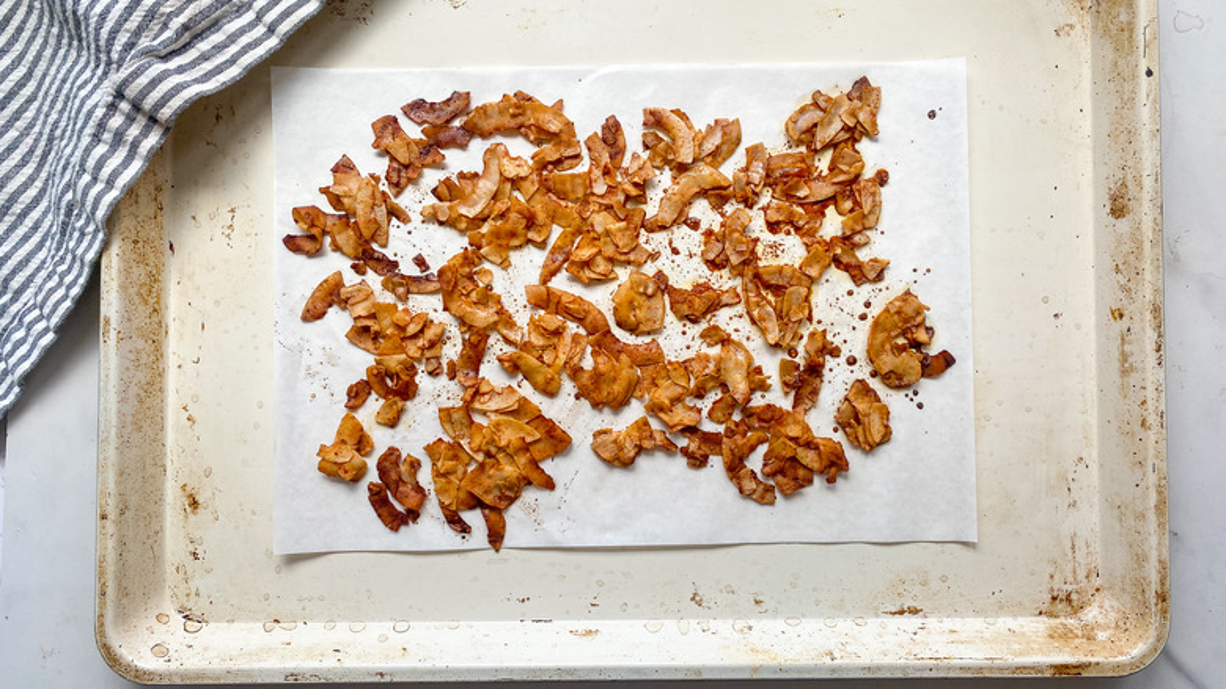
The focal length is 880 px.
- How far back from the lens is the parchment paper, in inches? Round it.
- 15 in
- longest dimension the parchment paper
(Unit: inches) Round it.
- 12 in
